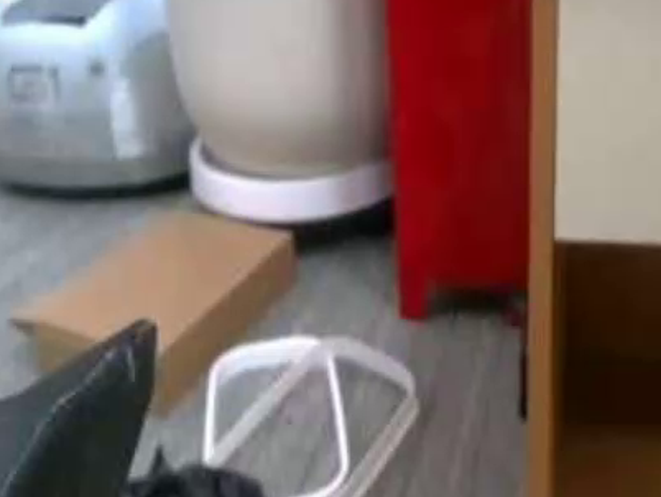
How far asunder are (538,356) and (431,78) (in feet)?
1.51

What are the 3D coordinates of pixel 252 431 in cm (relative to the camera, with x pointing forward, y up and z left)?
(82.1, -14.0, 7.7)

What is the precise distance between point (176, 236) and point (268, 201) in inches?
4.93

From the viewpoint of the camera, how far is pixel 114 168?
1.32 m

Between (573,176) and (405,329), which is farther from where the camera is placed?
(405,329)

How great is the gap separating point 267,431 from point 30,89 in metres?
0.71

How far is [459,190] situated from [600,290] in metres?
0.21

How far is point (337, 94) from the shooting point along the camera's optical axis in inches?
40.75

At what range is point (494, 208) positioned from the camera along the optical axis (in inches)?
35.74

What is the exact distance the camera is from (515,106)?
86.9cm

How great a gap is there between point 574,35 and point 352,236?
76.7cm

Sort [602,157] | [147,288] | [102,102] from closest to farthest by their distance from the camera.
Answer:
[602,157], [147,288], [102,102]

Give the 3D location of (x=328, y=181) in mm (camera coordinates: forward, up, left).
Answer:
(1078, 65, 0)

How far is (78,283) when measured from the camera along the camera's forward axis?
1.00m

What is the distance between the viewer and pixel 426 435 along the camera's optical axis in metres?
0.79

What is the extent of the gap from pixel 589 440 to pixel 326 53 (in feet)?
1.71

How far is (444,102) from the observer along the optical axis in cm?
88.3

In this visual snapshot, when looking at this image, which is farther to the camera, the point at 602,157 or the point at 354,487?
the point at 354,487

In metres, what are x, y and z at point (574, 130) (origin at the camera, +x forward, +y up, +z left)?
(0.410, 0.046, -0.127)

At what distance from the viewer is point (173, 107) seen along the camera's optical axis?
131.9cm

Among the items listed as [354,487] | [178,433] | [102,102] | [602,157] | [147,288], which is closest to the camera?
[602,157]

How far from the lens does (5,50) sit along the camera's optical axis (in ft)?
4.37

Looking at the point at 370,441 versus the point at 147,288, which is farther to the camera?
the point at 147,288
